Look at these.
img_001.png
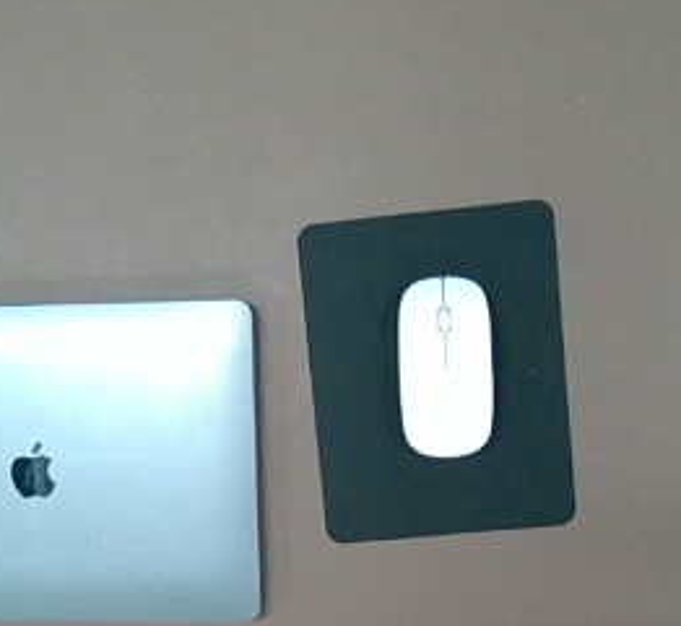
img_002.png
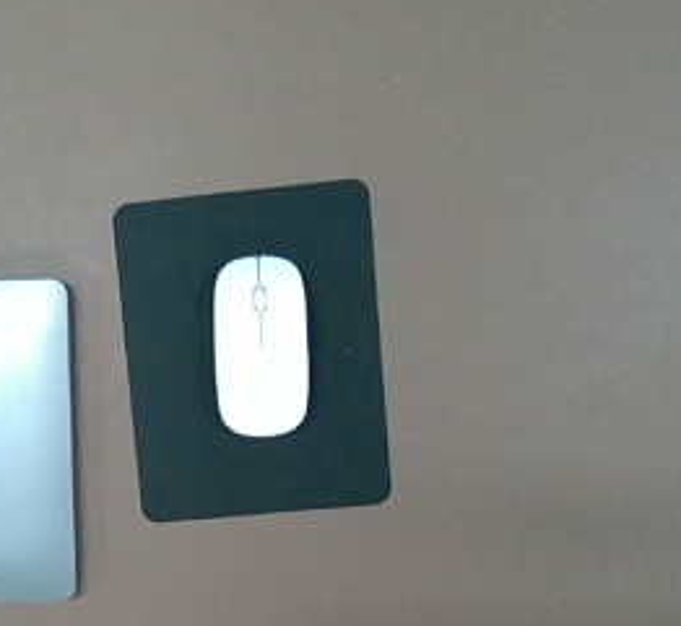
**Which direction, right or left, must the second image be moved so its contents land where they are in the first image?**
right

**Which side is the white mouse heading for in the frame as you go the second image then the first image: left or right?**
right

